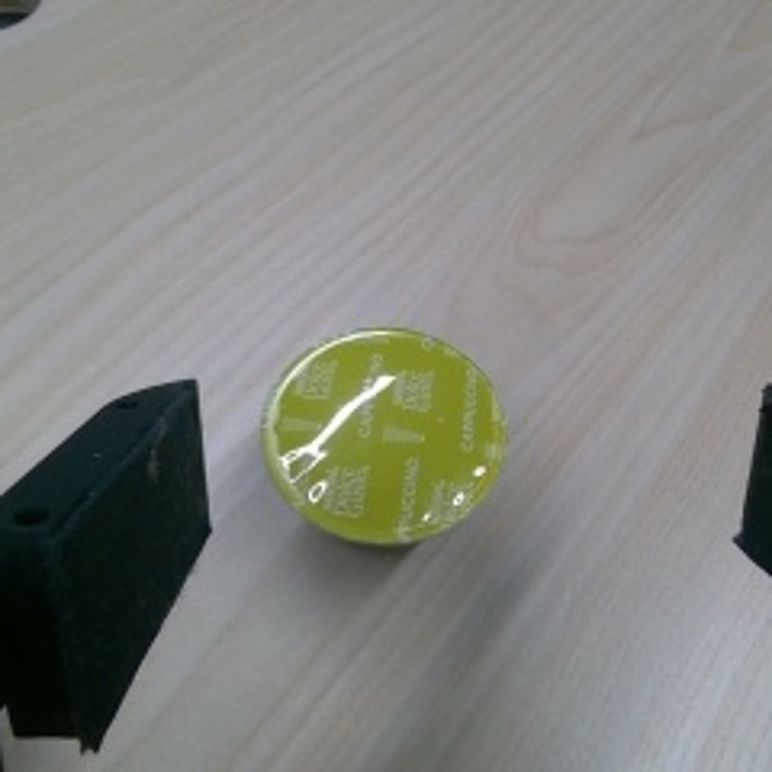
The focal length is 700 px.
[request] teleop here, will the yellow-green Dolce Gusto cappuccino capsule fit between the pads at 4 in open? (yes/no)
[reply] yes
